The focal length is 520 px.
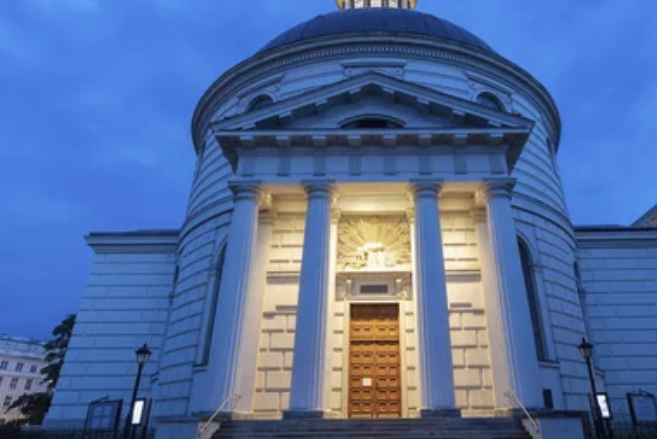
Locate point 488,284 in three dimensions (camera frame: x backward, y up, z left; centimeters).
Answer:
(-1850, -234, -585)

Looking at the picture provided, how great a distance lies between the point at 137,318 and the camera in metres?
26.2

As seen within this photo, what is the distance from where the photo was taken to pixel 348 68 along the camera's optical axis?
82.3 feet

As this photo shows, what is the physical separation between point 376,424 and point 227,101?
1912cm

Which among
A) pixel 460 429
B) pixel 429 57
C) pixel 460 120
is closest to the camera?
pixel 460 429

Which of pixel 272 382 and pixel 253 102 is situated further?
pixel 253 102

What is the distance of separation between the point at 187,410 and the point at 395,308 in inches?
324

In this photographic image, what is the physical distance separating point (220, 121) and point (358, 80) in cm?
560

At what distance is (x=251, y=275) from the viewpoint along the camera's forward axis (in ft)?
58.7

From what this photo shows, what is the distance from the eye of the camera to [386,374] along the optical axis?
64.2 ft

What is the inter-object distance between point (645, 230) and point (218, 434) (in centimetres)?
2296

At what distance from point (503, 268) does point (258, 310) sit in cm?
852

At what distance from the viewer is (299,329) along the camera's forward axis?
16136 mm

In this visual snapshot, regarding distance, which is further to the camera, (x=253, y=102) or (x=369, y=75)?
(x=253, y=102)

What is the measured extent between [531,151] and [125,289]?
21.4m

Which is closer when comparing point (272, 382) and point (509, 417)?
point (509, 417)

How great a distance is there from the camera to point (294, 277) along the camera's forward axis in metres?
20.8

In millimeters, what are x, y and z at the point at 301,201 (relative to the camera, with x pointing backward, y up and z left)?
(-20866, 775, 1017)

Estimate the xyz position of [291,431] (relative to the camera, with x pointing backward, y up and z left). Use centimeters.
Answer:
(-1457, -569, 95)

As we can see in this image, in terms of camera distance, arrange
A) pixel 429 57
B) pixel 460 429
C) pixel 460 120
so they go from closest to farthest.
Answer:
pixel 460 429, pixel 460 120, pixel 429 57

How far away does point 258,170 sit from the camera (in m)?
18.9

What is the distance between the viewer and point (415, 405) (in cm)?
1877

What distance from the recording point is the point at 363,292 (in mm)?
20406
